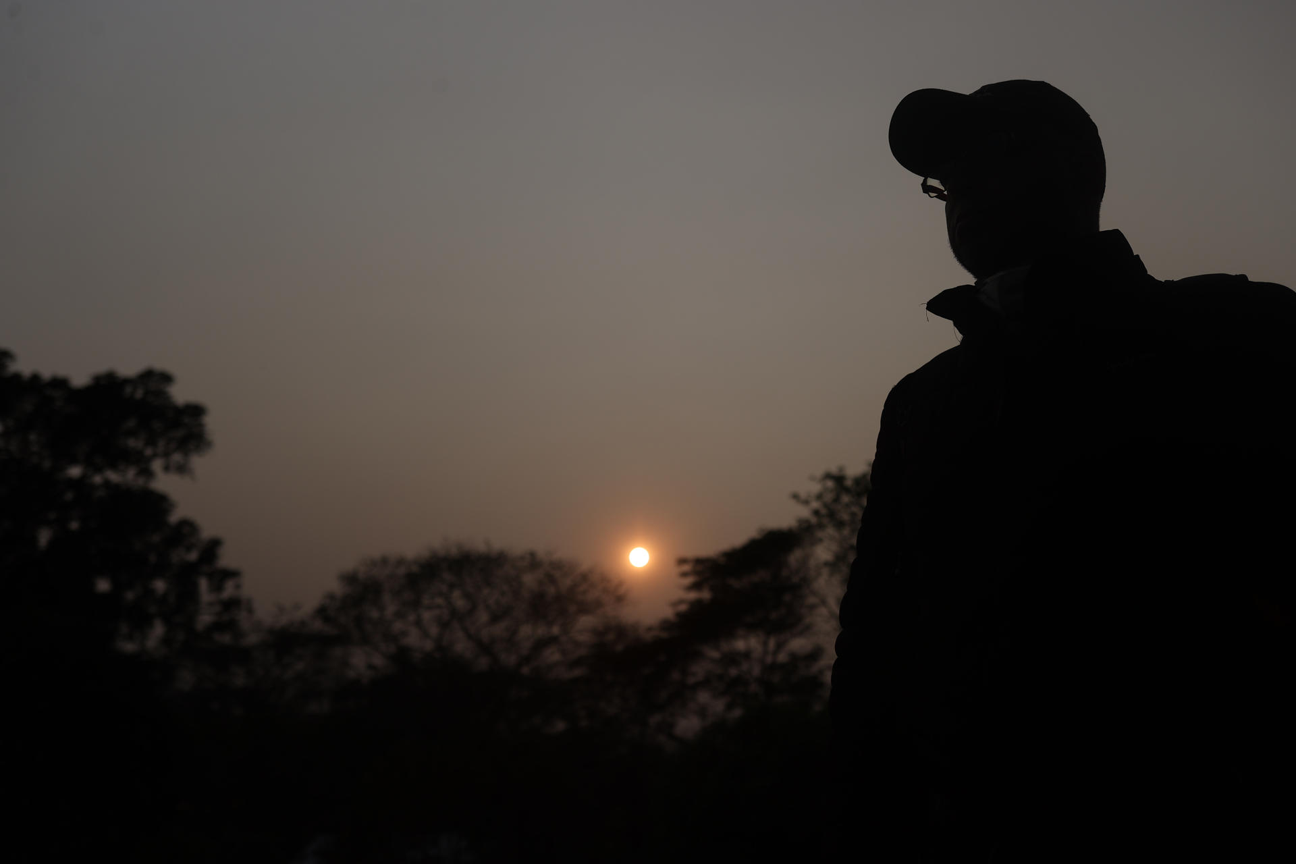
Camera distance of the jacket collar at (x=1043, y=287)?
122.0cm
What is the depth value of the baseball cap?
145.9cm
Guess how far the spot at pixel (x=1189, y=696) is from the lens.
104.6cm
